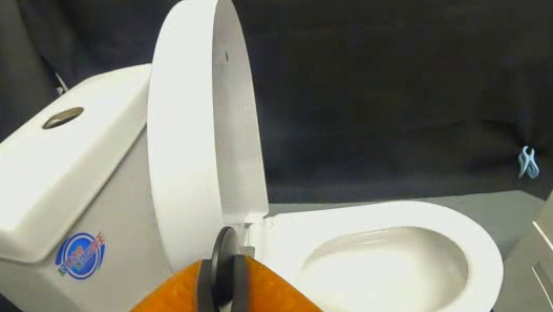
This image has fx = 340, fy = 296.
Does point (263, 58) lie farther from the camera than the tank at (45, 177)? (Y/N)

Y

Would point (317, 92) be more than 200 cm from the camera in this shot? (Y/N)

N

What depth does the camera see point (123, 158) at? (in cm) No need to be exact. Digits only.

30

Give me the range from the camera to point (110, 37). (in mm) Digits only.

913

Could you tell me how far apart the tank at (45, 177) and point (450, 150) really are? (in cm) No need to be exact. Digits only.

125

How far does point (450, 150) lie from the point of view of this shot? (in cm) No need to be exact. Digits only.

116

